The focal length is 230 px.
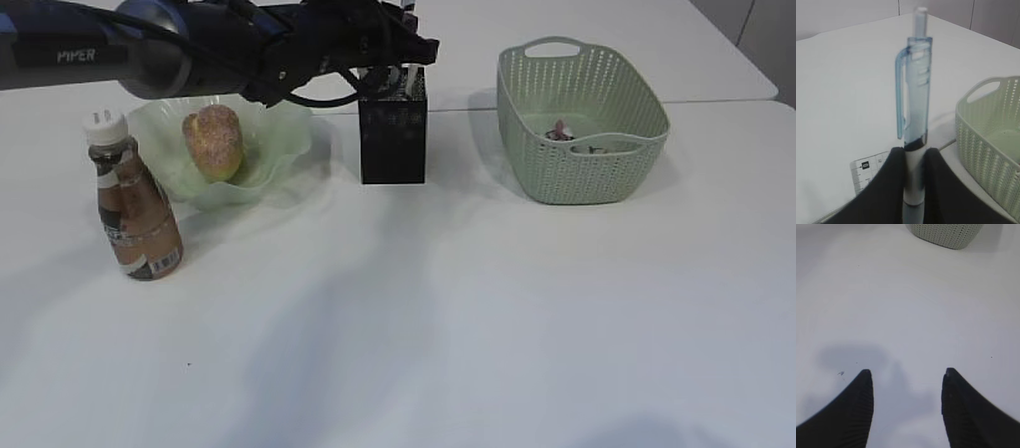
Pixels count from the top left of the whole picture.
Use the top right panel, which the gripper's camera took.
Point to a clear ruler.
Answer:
(867,169)

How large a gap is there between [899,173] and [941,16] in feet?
3.310

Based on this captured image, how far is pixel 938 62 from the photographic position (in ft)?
1.841

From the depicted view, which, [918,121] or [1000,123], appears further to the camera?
[1000,123]

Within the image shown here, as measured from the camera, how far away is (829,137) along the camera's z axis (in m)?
0.371

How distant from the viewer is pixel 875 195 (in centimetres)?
7.7

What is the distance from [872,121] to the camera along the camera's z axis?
397 mm

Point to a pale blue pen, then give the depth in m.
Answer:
[915, 93], 0.096 m

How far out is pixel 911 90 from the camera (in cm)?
9.6

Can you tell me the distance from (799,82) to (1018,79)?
428mm

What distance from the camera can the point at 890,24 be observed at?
0.785 meters

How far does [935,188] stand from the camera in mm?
88

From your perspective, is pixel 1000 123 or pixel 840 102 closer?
pixel 1000 123

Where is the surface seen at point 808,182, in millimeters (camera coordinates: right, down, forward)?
(-130, 92, 308)

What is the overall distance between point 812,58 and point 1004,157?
528mm

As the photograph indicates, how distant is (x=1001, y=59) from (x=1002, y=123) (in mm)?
258

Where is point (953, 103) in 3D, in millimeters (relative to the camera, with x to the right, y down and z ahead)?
(87, -15, 432)

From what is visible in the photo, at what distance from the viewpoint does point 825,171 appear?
0.321 metres

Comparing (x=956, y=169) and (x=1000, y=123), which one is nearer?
(x=956, y=169)
